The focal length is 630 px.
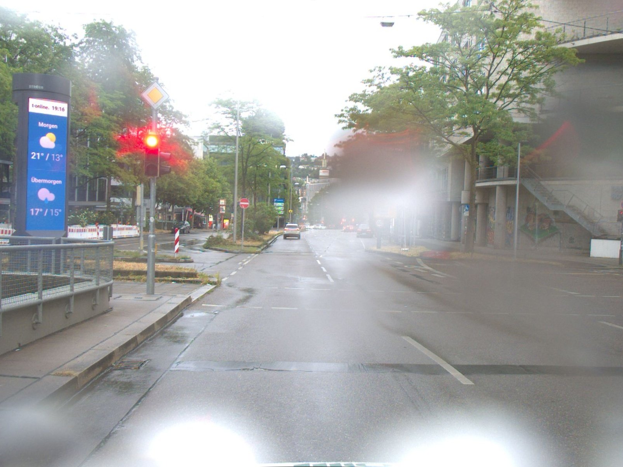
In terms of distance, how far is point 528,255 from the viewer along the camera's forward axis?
36.6m

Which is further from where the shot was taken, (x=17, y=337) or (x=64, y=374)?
(x=17, y=337)

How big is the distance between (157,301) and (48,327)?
12.7 feet

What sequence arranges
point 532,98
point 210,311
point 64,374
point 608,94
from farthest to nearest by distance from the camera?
point 608,94 → point 532,98 → point 210,311 → point 64,374

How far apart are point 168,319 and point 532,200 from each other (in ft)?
129

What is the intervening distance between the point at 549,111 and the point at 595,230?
843 centimetres

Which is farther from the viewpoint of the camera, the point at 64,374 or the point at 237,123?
the point at 237,123

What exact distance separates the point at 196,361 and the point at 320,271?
15737mm

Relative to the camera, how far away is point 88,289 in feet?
29.3

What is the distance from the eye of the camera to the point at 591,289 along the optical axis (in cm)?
1828

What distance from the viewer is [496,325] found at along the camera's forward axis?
10.8 meters

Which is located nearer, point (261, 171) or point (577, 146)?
point (577, 146)

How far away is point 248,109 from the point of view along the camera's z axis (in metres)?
48.1

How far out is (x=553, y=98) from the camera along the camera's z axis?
139 feet

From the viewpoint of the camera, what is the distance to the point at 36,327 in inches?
288

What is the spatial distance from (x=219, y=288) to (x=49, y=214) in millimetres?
5021

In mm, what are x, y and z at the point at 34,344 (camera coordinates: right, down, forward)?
(-3184, 1220, 7229)

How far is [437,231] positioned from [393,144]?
3187 cm

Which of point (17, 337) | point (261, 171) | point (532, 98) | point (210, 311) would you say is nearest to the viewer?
point (17, 337)

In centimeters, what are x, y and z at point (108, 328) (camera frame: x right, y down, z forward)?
(-276, 123, 856)

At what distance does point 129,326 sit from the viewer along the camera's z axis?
888 cm

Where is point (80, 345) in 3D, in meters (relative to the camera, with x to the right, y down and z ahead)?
(-2.70, 1.25, 7.35)

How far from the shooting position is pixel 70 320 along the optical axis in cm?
840
